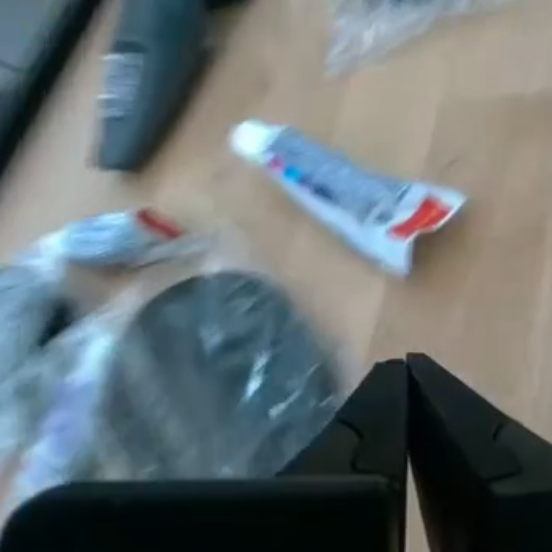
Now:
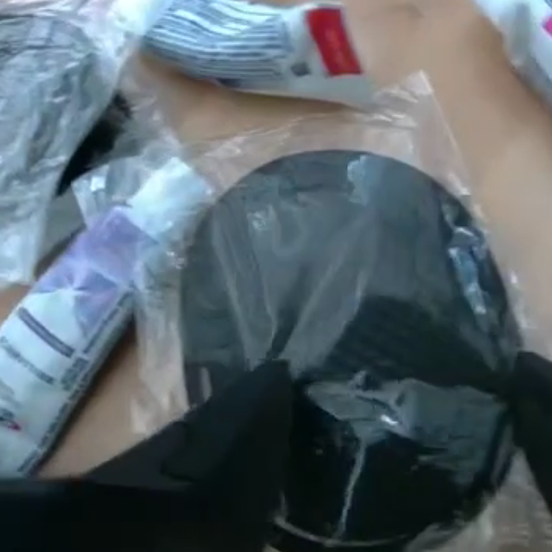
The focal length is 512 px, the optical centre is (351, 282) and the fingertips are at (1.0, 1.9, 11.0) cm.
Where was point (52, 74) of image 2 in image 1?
[12, 305]
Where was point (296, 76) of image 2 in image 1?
[149, 249]
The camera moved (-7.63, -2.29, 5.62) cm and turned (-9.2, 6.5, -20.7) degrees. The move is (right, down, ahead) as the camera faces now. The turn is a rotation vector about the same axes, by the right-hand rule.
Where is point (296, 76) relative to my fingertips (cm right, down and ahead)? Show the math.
Same point in image 1: (149, 249)
Lens distortion: small
Without the rotation = (149, 249) rotated by (9.2, -6.5, 20.7) degrees = (114, 75)
Shift in x = 114 - 296 = -182 px
Pixels from centre = 114 - 351 = -237 px
Depth = (focal length × move right - pixels from centre × move ahead) / shift = (512 × (-7.63) - (-237) × 5.62) / (-182) = (-3906.56 - (-1331.94)) / (-182) = -2574.62 / (-182) = 14.1 cm
Right of the camera = (x - centre x) × depth / focal length = (296 - 351) × 14.1 / 512 = -1.5 cm
Down from the camera = (y - centre y) × depth / focal length = (76 - 282) × 14.1 / 512 = -5.7 cm
Offset = (right, down, depth) - fingertips = (-1.5, -5.7, 14.1) - (1.0, 1.9, 11.0) = (-2.5, -7.6, 3.1) cm
Between the fingers? no
